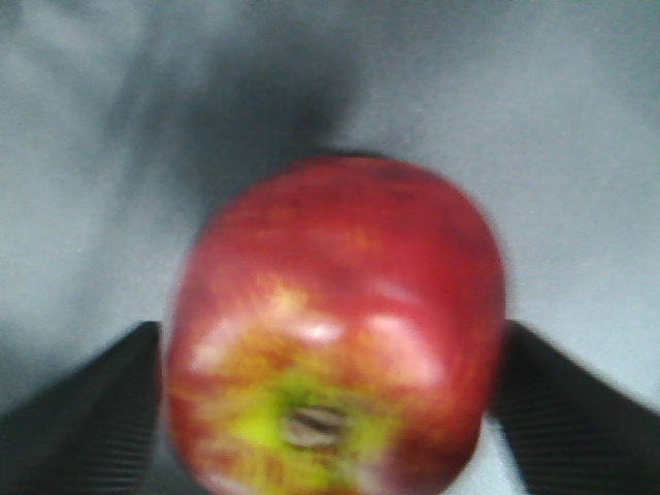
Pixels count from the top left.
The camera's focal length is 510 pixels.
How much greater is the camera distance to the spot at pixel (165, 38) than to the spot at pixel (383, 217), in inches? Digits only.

1.7

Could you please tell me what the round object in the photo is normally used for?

It looks like an apple, which is normally eaten as food.

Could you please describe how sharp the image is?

Blurry and low in detail

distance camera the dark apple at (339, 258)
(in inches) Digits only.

3.6

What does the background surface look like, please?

A plain, greyish surface with darker shadows

